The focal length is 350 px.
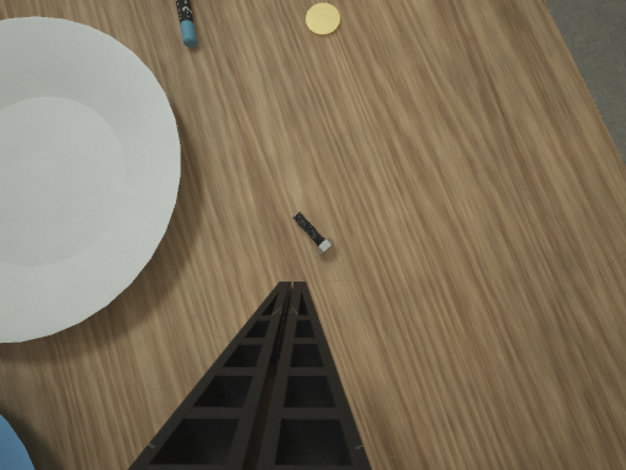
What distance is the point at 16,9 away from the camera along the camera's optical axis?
0.220 meters

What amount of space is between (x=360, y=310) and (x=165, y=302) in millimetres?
106

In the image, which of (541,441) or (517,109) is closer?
(541,441)

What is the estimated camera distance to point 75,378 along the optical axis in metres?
0.191

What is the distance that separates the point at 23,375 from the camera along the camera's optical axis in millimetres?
192

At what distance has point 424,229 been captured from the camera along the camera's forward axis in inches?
7.70

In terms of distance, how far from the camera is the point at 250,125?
0.206m

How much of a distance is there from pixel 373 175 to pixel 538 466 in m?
0.171

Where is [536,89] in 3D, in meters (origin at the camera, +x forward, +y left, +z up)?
(0.204, -0.128, 0.083)

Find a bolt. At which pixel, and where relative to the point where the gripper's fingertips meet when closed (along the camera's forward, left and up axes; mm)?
(313, 234), offset (69, -7, 20)

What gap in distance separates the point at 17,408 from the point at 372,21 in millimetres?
294

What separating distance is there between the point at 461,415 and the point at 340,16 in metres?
0.234

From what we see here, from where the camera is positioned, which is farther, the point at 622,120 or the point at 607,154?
the point at 622,120

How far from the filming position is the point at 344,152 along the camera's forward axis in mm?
202

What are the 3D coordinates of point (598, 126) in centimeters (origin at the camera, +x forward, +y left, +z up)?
(20.0, -16.1, 6.1)

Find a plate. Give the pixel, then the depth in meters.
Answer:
(77,173), 0.201 meters

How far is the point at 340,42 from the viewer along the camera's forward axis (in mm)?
211

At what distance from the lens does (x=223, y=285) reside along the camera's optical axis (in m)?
0.195

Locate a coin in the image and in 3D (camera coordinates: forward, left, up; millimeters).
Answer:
(323,20), at (211, -6, 127)

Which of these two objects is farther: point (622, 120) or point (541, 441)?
point (622, 120)
